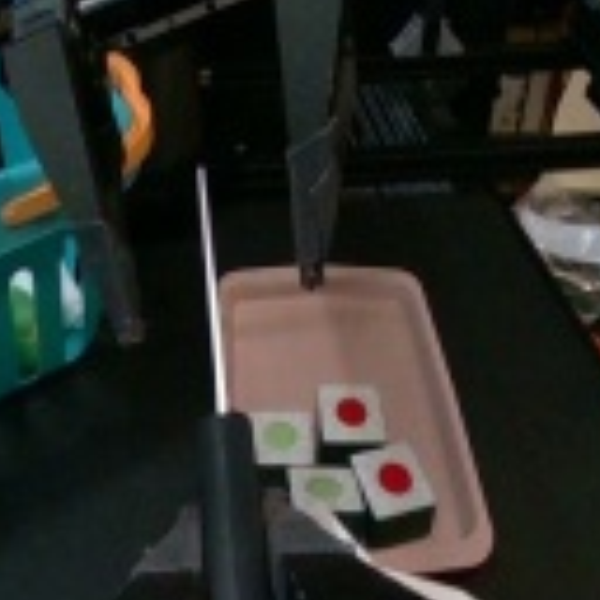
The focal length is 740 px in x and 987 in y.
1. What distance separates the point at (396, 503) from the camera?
It's about 39.5 centimetres away.
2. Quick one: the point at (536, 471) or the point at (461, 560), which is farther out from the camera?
I'd go with the point at (536, 471).
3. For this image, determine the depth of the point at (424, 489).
40.5 centimetres or so.
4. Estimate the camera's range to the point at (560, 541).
Roughly 42.1 centimetres from the viewpoint.
